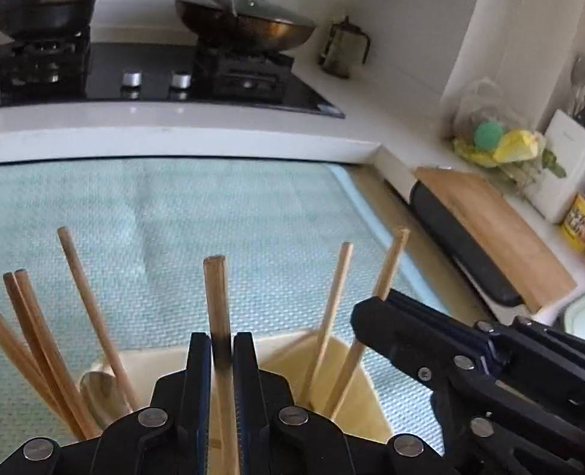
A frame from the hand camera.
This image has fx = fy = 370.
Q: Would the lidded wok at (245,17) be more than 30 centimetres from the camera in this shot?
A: yes
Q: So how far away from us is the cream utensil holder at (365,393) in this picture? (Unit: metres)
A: Its depth is about 0.209 metres.
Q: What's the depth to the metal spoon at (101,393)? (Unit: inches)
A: It's about 6.1 inches away.
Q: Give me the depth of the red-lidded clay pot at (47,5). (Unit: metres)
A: About 0.463 metres from the camera.
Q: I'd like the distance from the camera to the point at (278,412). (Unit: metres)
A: It's about 0.082 metres away.
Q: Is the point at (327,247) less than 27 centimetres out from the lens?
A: no
